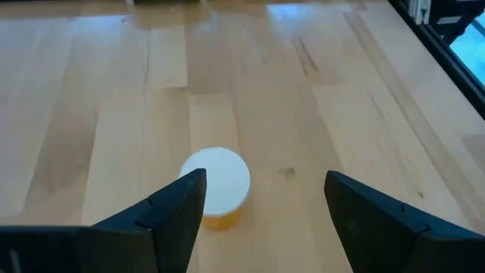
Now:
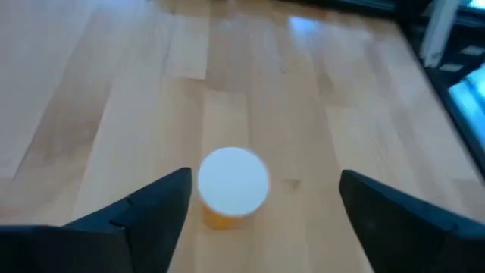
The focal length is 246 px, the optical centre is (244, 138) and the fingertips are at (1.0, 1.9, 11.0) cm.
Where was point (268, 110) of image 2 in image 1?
[254, 103]
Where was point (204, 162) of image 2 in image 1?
[184, 165]
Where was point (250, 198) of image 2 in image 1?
[231, 194]
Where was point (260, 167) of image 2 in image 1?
[240, 162]
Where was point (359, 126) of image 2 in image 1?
[351, 101]
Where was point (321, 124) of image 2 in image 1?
[310, 107]
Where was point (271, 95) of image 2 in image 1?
[255, 88]
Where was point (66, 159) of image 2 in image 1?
[66, 188]
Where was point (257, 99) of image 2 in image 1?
[241, 95]
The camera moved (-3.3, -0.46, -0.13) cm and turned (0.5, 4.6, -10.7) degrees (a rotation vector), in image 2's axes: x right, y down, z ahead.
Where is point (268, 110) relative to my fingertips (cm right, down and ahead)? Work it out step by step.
Match in image 1: (254, 103)
Lens distortion: small
Corrected for the turn = (254, 103) rotated by (-0.5, -4.6, 10.7) degrees = (240, 106)
Parallax in x = 240 - 268 = -28 px
Pixels from centre = 240 - 244 = -4 px
Depth = (focal length × move right - pixels from centre × move ahead) / parallax = (246 × (-3.3) - (-4) × (-0.13)) / (-28) = (-811.8 - 0.52) / (-28) = -812.32 / (-28) = 29.0 cm
Right of the camera = (x - centre x) × depth / focal length = (268 - 244) × 29.0 / 246 = 2.8 cm
Down from the camera = (y - centre y) × depth / focal length = (110 - 138) × 29.0 / 246 = -3.3 cm
Offset = (right, down, depth) - fingertips = (2.8, -3.3, 29.0) - (1.0, 1.9, 11.0) = (1.8, -5.2, 18.0) cm
Between the fingers? no
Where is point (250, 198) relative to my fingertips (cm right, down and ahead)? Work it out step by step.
Match in image 1: (231, 194)
Lens distortion: small
Corrected for the turn = (231, 194) rotated by (-0.5, -4.6, 10.7) degrees = (201, 191)
Parallax in x = 201 - 250 = -49 px
Pixels from centre = 201 - 244 = -43 px
Depth = (focal length × move right - pixels from centre × move ahead) / parallax = (246 × (-3.3) - (-43) × (-0.13)) / (-49) = (-811.8 - 5.59) / (-49) = -817.39 / (-49) = 16.7 cm
Right of the camera = (x - centre x) × depth / focal length = (250 - 244) × 16.7 / 246 = 0.4 cm
Down from the camera = (y - centre y) × depth / focal length = (198 - 138) × 16.7 / 246 = 4.1 cm
Offset = (right, down, depth) - fingertips = (0.4, 4.1, 16.7) - (1.0, 1.9, 11.0) = (-0.6, 2.2, 5.7) cm
Between the fingers? no
